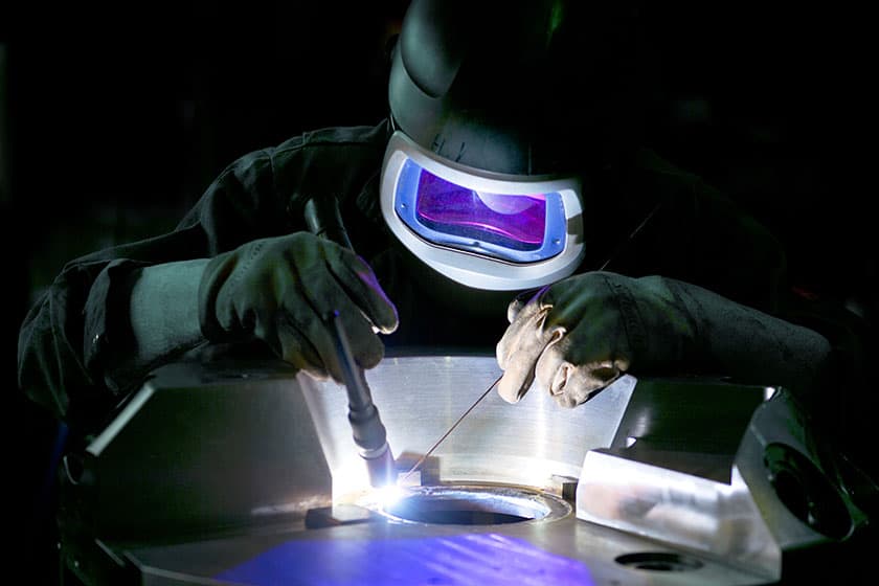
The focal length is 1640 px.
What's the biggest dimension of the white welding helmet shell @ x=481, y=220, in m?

about 0.176 m

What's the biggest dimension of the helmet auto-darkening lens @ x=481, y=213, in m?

about 0.109 m

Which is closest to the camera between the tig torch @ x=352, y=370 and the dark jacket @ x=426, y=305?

the tig torch

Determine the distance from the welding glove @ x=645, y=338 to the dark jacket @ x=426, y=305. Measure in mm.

about 269 mm

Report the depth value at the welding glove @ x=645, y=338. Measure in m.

about 1.279 m

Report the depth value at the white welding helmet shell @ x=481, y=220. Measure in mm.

about 1373 mm

